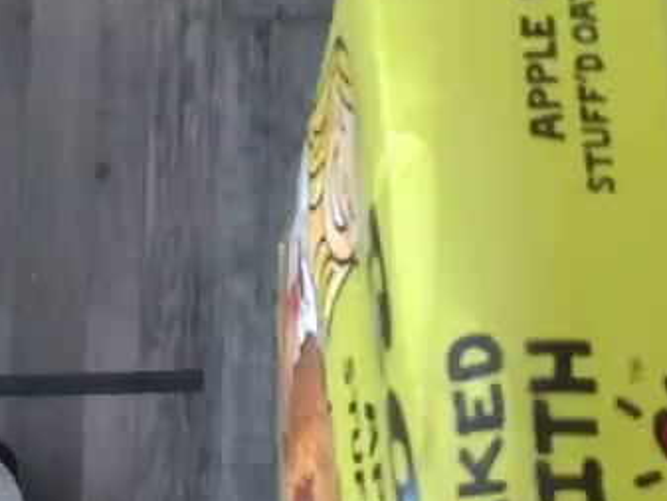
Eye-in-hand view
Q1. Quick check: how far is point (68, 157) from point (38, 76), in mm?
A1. 87 millimetres

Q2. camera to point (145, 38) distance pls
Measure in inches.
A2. 44.1 inches

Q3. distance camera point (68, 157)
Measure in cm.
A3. 108.0 centimetres

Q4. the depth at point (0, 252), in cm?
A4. 104.9 centimetres

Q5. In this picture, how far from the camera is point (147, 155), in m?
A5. 1.084 metres

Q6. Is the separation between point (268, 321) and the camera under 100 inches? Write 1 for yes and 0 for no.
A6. 1

